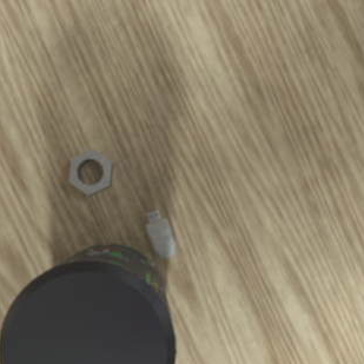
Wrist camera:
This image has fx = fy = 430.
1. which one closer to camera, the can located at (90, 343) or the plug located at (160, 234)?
The can is nearer the lens.
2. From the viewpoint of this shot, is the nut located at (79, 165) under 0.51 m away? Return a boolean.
true
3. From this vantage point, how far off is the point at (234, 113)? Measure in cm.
Depth: 29.4 cm.
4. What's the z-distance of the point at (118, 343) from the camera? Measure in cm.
Roughly 17.1 cm.
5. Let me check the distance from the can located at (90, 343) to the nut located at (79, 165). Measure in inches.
Looks like 5.1 in.
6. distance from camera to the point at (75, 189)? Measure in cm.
I'd estimate 28.2 cm.
